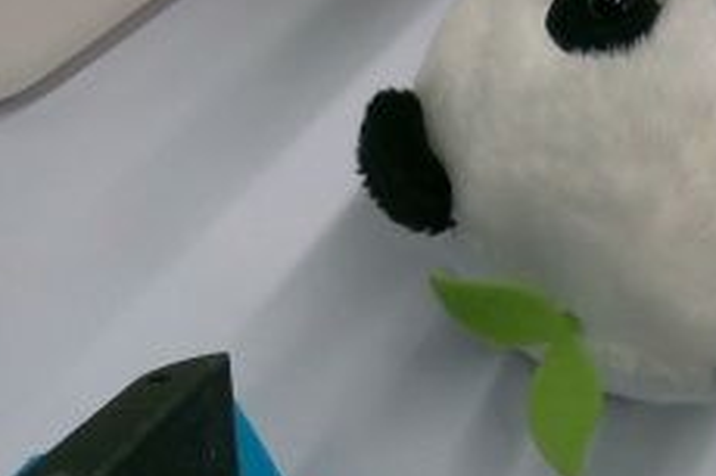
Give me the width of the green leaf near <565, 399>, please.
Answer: 1.7 cm.
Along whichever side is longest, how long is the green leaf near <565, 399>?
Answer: 2.7 cm.
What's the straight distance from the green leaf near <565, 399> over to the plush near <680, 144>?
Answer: 5.9 cm.
